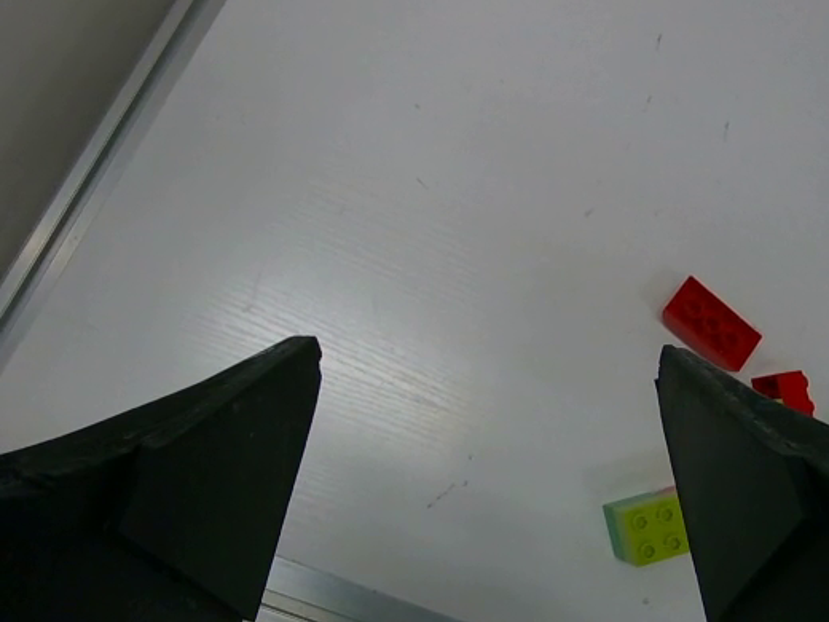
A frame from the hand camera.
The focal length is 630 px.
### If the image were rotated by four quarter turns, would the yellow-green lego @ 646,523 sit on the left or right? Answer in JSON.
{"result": "right"}

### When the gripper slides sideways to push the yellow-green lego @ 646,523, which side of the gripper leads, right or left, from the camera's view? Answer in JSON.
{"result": "right"}

